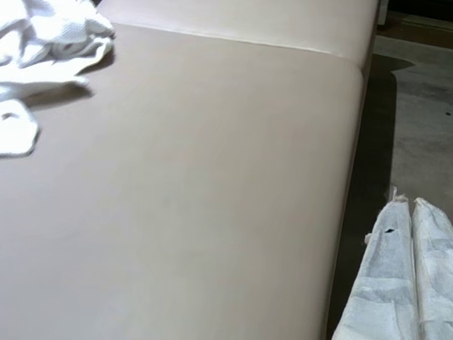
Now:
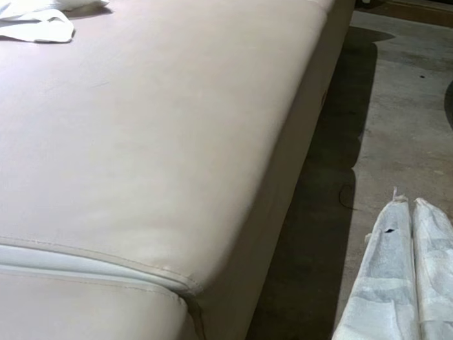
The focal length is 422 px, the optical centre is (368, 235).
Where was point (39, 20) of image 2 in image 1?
out of view
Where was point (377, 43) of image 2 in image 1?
[395, 73]
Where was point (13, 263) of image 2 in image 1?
out of view
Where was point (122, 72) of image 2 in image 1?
[103, 202]
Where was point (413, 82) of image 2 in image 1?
[438, 121]
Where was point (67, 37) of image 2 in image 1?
[27, 145]
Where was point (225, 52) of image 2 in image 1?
[244, 153]
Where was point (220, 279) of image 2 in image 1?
out of view
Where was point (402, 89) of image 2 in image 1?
[427, 130]
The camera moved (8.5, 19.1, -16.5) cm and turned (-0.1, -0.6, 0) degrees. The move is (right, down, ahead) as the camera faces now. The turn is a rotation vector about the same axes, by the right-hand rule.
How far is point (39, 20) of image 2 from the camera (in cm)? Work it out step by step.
In image 1: out of view, so can't triangulate
Depth by eye: about 62.0 cm
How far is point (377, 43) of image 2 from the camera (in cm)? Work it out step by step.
In image 1: (395, 73)
Lens distortion: small
Corrected for the turn = (395, 73) rotated by (0.1, 0.6, 0) degrees = (399, 72)
Shift in y = 72 - 43 = 29 px
Pixels from centre = 72 - 235 = -163 px
Depth = (focal length * move down - pixels from centre * move ahead) / shift = (422 * 19.1 - (-163) * (-16.5)) / 29 = (8060.2 - 2689.5) / 29 = 5370.7 / 29 = 185.2 cm
